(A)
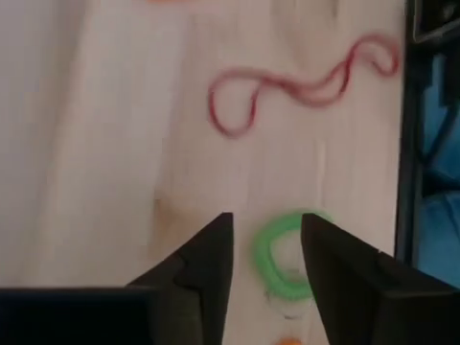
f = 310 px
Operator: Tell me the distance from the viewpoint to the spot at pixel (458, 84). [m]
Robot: 0.190 meters
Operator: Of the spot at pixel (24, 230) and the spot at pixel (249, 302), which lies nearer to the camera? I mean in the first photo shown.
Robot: The spot at pixel (24, 230)
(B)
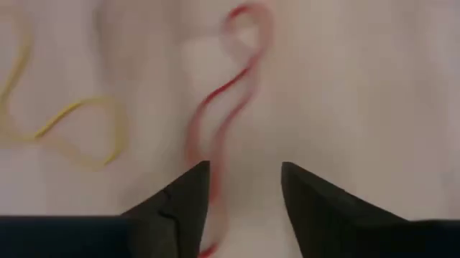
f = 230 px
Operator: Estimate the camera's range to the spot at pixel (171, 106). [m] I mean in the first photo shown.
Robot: 0.156 meters
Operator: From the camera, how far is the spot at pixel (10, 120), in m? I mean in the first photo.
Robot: 0.135 meters
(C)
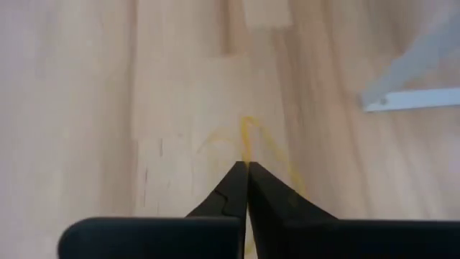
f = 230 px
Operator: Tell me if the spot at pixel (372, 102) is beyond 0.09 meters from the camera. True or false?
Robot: True
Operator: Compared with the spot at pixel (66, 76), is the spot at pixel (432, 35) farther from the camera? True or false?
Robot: False
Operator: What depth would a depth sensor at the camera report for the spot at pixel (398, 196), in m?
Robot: 0.163 meters
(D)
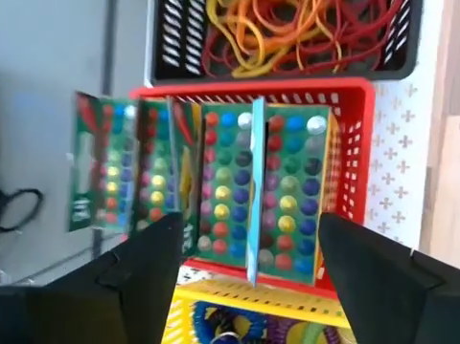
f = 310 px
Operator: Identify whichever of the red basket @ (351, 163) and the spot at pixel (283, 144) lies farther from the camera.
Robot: The red basket @ (351, 163)
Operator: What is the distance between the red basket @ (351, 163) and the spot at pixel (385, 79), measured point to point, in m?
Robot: 0.044 meters
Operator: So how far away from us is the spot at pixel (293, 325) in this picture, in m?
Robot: 0.211 meters
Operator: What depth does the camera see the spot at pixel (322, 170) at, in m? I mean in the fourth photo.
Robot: 0.133 meters
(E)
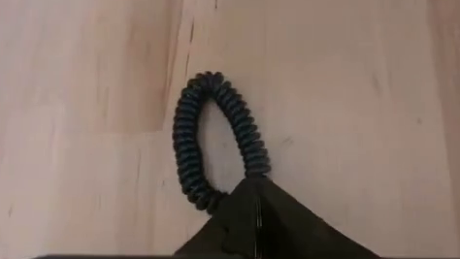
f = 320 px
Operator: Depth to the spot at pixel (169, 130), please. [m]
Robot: 0.131 meters
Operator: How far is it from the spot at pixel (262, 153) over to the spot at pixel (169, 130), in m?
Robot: 0.040 meters
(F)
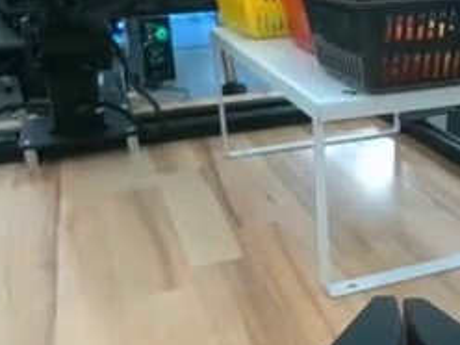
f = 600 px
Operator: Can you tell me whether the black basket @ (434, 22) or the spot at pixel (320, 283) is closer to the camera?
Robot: The black basket @ (434, 22)
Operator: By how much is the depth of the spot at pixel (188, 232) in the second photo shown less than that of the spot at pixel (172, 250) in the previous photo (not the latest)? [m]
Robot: 0.048 meters
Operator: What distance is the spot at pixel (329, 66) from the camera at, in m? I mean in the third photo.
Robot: 0.191 meters
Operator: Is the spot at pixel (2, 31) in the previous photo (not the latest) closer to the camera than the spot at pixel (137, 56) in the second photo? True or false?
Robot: False
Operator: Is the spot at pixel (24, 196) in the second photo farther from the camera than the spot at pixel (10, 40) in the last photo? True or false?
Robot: False
